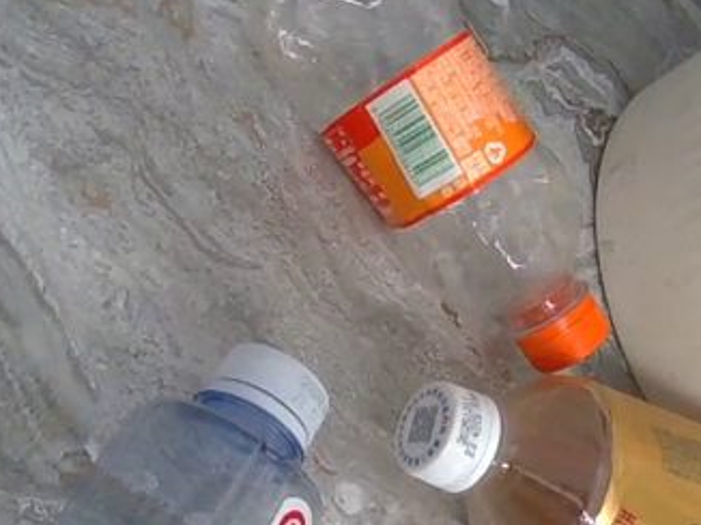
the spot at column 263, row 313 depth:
26.8 centimeters
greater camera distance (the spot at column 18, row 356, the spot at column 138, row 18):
the spot at column 138, row 18
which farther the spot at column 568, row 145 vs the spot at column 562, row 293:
the spot at column 568, row 145
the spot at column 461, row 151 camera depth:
26.1 centimeters
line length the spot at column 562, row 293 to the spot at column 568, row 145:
11.2 centimeters
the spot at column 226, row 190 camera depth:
27.5 centimeters
